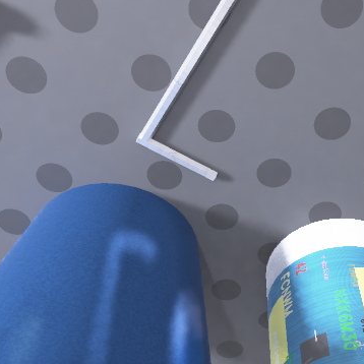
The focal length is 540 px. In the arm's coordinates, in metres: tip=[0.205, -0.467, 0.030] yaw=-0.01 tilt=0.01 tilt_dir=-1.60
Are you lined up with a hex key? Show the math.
Hex key: at (178, 87)
Where the gripper would land: (217, 116)
Offset right in the image ≈ -0.010 m
Offset up in the image ≈ 0.012 m
Image right, in the arm's axes = (cos(yaw), sin(yaw)) = (cos(-0.01), sin(-0.01)) = (1.000, -0.010)
Image up, in the arm's axes = (-sin(yaw), cos(yaw)) = (0.010, 1.000)
Move = offset right · image right + offset up · image up = -0.010 · (1.000, -0.010) + 0.012 · (0.010, 1.000) = (-0.010, 0.012) m
Goal = tip + move = (0.205, -0.467) + (-0.010, 0.012) = (0.195, -0.455) m
Length of the move = √((-0.010)² + 0.012²) = 0.016 m
Lined up (within 0.02 m)? 0.016 < 0.02, so yes
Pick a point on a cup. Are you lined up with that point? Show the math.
Cup: at (92, 287)
Where the gripper would land: (217, 116)
Offset right in the image ≈ -0.030 m
Offset up in the image ≈ -0.018 m
Image right, in the arm's axes = (cos(yaw), sin(yaw)) = (cos(-0.01), sin(-0.01)) = (1.000, -0.010)
Image up, in the arm's axes = (-sin(yaw), cos(yaw)) = (0.010, 1.000)
Move = offset right · image right + offset up · image up = -0.030 · (1.000, -0.010) + (-0.018) · (0.010, 1.000) = (-0.030, -0.018) m
Goal = tip + move = (0.205, -0.467) + (-0.030, -0.018) = (0.175, -0.485) m
Length of the move = √((-0.030)² + (-0.018)²) = 0.035 m
Lined up (within 0.02 m)? 0.035 ≥ 0.02, so no
